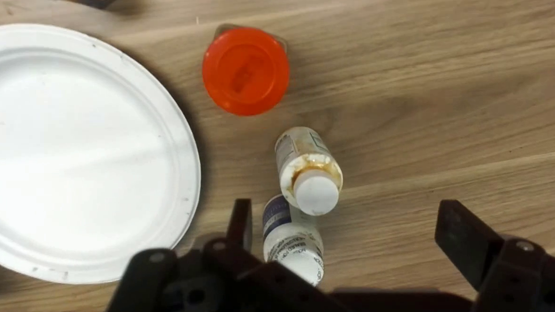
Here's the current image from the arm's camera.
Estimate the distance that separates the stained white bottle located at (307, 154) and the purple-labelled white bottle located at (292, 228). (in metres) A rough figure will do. 0.06 metres
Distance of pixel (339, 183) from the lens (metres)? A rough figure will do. 0.22 metres
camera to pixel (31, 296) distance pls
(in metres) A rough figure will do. 0.34 metres
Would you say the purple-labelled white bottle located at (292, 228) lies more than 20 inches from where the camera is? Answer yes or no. No
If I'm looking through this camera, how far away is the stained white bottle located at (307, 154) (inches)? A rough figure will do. 9 inches
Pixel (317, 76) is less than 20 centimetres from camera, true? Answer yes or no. No
